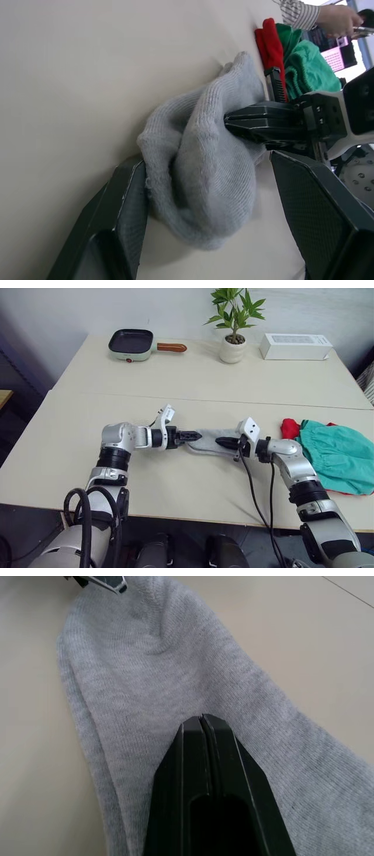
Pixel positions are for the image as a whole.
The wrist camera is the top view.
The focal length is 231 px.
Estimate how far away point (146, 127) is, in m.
0.090
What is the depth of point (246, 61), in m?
0.168
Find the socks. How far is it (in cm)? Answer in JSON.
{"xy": [204, 175], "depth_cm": 8.2}
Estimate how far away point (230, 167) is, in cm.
10.5
